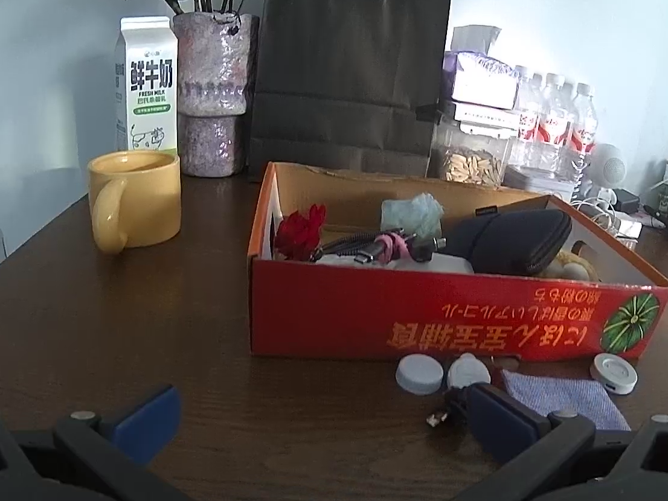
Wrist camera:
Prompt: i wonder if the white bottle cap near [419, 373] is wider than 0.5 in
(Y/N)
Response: Y

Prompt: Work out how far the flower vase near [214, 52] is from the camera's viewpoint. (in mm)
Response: 543 mm

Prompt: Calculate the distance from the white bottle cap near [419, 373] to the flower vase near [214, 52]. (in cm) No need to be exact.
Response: 50 cm

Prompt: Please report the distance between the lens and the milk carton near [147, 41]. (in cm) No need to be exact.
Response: 49 cm

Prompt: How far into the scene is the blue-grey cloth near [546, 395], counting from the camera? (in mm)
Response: 249 mm

